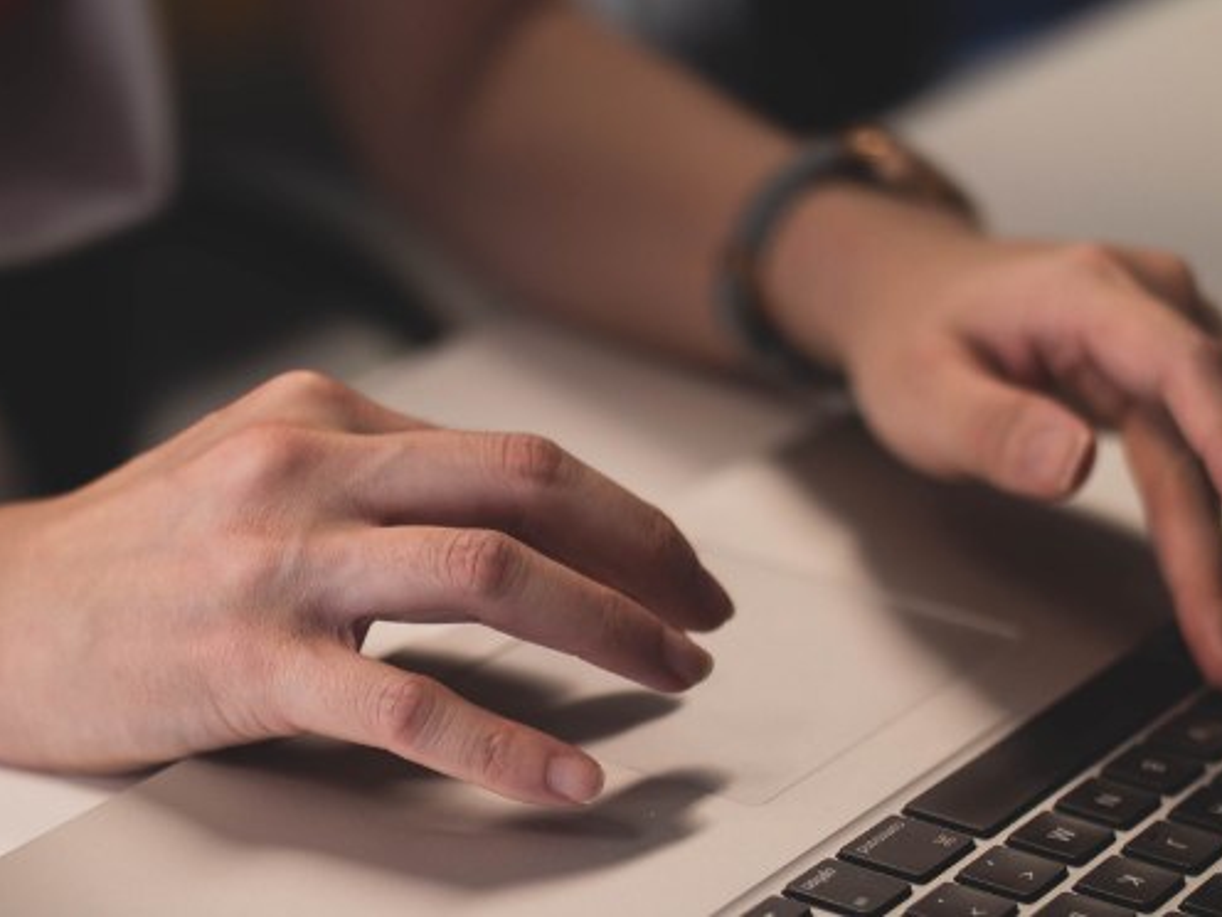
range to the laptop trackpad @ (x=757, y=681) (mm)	489
